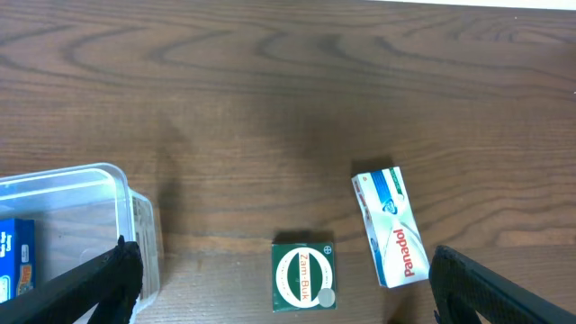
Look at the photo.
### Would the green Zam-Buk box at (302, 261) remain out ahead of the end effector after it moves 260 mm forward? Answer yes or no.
no

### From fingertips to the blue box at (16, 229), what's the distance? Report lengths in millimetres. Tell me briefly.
approx 308 mm

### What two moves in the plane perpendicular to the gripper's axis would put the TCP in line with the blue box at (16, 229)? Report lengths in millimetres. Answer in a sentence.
Move the gripper 253 mm to the left and 100 mm down.

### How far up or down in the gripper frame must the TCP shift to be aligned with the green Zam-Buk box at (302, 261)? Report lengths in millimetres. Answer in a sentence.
Move the gripper 140 mm down.

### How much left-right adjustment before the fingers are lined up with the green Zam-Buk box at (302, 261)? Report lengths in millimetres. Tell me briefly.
Looks like 16 mm to the right.

